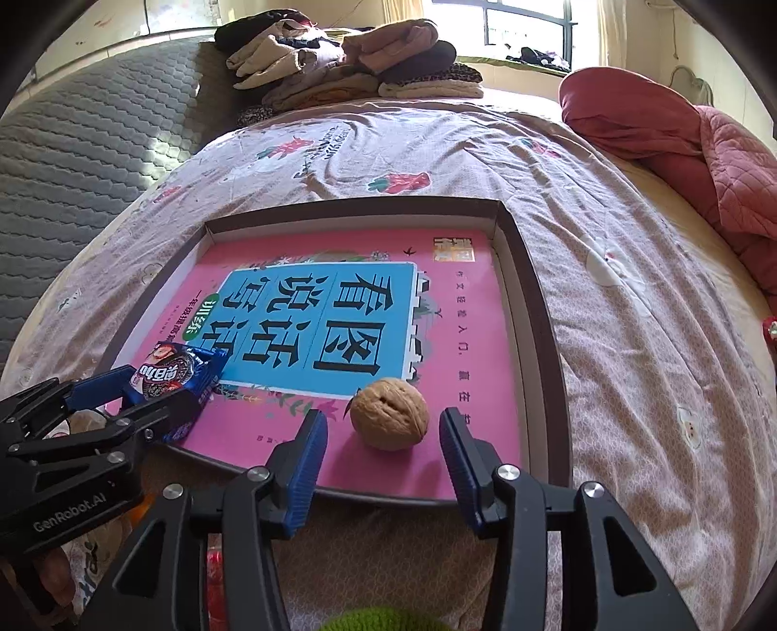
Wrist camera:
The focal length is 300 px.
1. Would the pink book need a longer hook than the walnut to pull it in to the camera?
Yes
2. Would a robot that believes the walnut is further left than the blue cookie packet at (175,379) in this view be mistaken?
Yes
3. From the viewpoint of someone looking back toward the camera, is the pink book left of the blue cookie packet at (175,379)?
Yes
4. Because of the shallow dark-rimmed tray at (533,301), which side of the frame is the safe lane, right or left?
Left
